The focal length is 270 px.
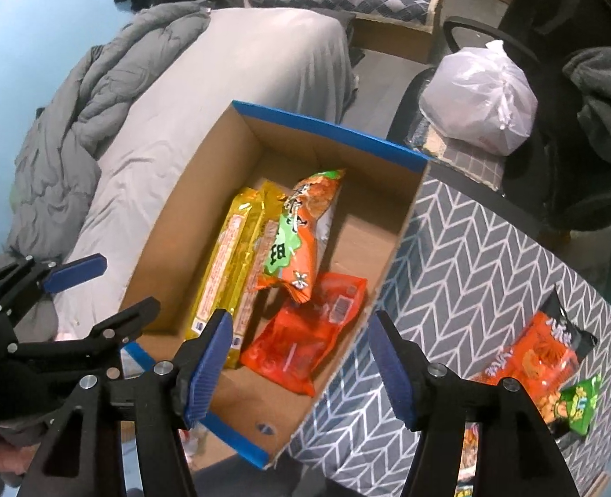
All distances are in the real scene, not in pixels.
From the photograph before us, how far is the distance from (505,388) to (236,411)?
0.258 meters

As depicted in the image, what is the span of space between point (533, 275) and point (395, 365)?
299 millimetres

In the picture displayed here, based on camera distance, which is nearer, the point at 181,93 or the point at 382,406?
the point at 382,406

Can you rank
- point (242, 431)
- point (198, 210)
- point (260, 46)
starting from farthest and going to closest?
point (260, 46) > point (198, 210) > point (242, 431)

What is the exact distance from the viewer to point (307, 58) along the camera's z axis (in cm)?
78.9

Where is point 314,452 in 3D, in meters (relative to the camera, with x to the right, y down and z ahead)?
(0.012, 0.249, 0.265)

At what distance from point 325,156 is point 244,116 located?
107 mm

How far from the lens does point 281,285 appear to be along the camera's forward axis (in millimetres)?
253

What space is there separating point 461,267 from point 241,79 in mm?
852

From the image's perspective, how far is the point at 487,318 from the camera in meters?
0.257

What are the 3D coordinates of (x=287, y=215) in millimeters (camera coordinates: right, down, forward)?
(-17, -32, 258)

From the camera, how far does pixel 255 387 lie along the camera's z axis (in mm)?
299

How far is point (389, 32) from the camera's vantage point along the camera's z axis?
1.026m

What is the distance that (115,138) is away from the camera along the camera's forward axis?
0.889 meters

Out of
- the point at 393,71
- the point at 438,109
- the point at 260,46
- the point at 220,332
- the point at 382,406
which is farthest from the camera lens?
the point at 393,71

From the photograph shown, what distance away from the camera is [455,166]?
0.474m

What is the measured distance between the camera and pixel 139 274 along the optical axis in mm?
258

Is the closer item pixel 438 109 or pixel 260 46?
pixel 438 109

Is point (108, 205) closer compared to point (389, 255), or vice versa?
point (389, 255)

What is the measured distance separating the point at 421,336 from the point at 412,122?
0.484 meters

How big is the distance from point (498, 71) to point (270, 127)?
19.32 inches

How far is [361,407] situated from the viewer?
10.57 inches

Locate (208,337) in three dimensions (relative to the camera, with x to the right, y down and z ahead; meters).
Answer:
(-0.038, 0.035, 0.099)
